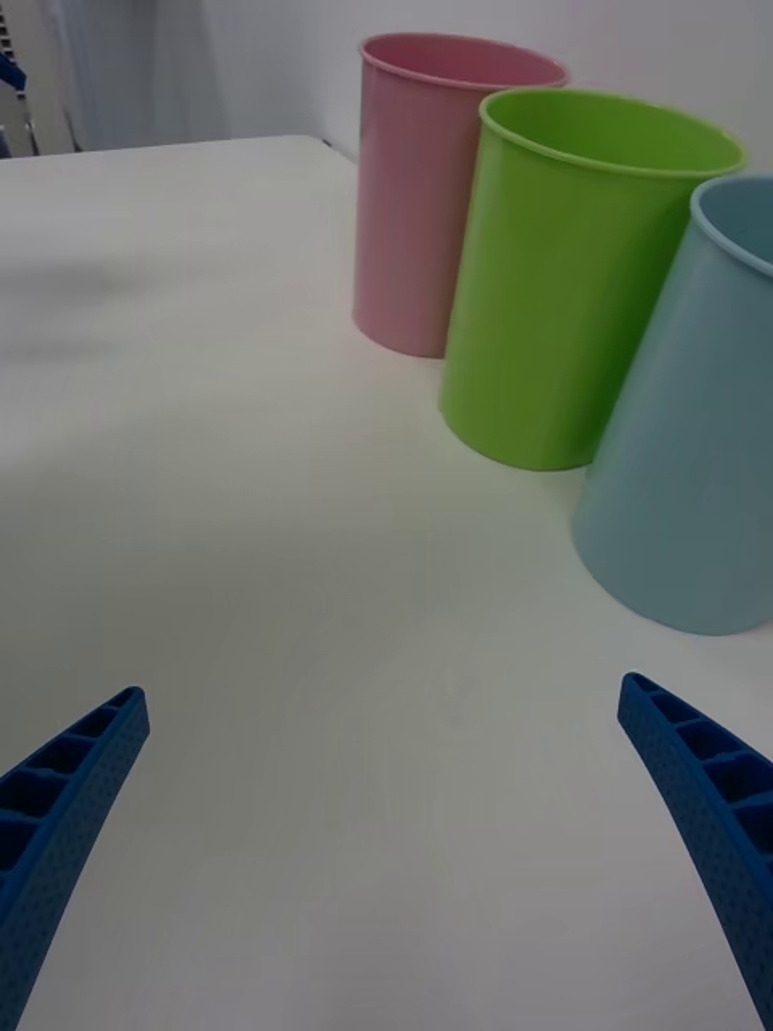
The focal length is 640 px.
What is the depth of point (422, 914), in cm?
28.0
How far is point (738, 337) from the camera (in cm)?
28.3
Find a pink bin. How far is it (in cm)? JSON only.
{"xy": [432, 187], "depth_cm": 47.6}
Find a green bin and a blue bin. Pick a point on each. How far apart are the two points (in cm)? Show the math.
Green bin: pixel (572, 276), depth ≈ 38.0 cm
Blue bin: pixel (696, 435), depth ≈ 31.9 cm
Difference across the image ≈ 11.3 cm
Depth difference = 38.0 − 31.9 = 6.1 cm
Total distance = √(difference across the image² + depth difference²) = √(11.3² + 6.1²) = 12.8 cm
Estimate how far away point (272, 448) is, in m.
0.48
